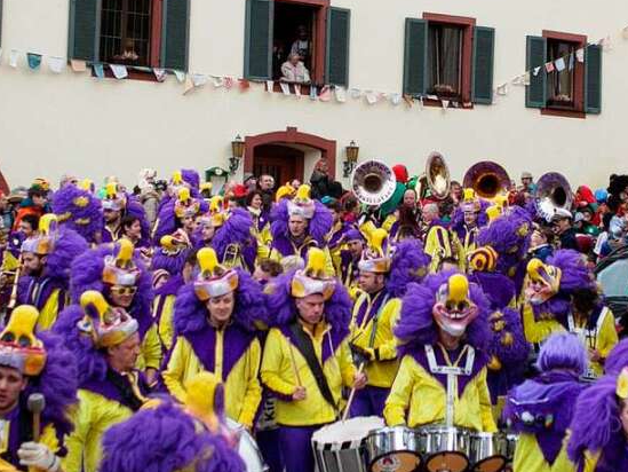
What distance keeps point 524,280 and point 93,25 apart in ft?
37.8

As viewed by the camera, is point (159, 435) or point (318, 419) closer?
point (159, 435)

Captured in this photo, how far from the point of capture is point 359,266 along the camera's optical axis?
11168 millimetres

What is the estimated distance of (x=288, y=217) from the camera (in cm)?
1506

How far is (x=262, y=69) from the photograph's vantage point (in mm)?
23970

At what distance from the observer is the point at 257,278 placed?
10355 millimetres

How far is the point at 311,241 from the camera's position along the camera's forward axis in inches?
596

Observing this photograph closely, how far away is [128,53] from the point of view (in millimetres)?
22791

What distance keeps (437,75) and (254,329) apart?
17940mm

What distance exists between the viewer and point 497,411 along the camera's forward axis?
37.0 feet

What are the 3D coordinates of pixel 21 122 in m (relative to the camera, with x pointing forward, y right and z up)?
(21.39, -4.58, 1.78)

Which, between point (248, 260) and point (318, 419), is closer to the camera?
point (318, 419)

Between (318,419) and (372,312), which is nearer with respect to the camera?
(318,419)

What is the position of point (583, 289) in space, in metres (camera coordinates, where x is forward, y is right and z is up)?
(10.77, 2.09, -0.41)

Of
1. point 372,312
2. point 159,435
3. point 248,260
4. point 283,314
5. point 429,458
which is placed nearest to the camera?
point 159,435

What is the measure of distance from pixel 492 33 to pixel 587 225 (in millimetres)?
7595

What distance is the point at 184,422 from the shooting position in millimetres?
4787

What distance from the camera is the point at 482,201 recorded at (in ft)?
57.4

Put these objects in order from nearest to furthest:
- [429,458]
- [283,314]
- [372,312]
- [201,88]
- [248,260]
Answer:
1. [429,458]
2. [283,314]
3. [372,312]
4. [248,260]
5. [201,88]

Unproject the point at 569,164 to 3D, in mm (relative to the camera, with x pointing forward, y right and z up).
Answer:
(28111, 5140, 1440)

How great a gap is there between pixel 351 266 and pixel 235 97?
9427 mm

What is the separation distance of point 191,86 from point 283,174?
8.90ft

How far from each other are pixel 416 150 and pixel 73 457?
18977 mm
